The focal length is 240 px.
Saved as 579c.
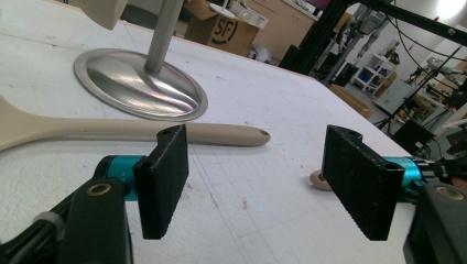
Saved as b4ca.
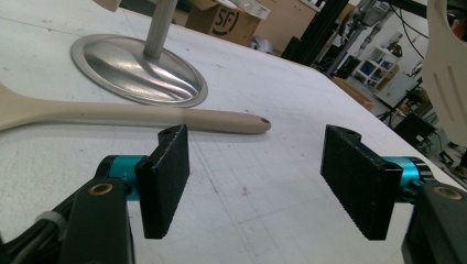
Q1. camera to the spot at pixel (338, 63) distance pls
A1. ~3.469 m.

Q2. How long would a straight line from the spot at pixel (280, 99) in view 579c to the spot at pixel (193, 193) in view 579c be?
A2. ~0.313 m.

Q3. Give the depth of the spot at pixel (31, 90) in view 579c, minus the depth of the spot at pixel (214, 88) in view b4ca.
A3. -0.127 m.

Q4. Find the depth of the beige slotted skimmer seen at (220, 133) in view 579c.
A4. ~0.240 m.

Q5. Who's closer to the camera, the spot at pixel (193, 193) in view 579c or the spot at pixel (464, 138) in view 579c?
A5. The spot at pixel (193, 193) in view 579c.

